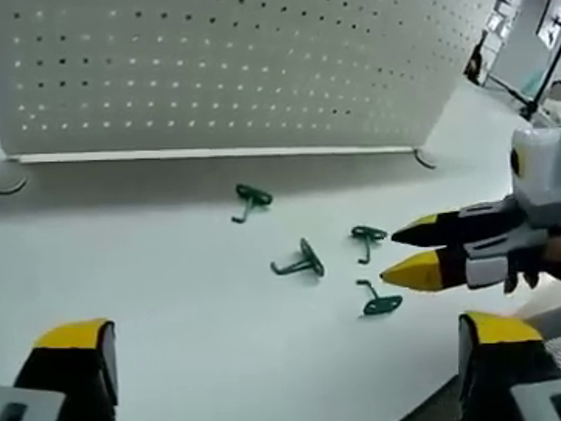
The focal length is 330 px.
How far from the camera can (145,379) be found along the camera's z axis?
0.212 meters

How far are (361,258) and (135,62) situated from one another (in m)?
0.328

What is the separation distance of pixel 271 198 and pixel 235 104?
0.122m

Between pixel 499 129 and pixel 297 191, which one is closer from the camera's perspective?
pixel 297 191

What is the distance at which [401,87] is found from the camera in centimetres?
47.5

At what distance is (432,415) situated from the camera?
0.809 ft

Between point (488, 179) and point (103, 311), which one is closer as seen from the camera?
point (103, 311)

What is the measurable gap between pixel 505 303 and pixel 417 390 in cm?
22.0

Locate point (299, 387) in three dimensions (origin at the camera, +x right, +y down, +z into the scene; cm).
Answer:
(1.5, 14.8, 24.4)

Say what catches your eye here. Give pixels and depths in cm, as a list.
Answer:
- white table [129,291]: 26.0 cm

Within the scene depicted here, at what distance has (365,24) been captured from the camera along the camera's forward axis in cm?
36.1

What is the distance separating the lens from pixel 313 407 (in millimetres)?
233

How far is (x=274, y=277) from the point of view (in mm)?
319

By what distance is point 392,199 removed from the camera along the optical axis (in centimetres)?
47.4

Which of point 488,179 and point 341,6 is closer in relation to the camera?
point 341,6

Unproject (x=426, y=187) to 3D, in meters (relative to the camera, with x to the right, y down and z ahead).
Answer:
(0.255, -0.035, 0.532)

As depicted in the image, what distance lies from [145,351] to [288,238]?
194mm

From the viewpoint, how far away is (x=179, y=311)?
264mm
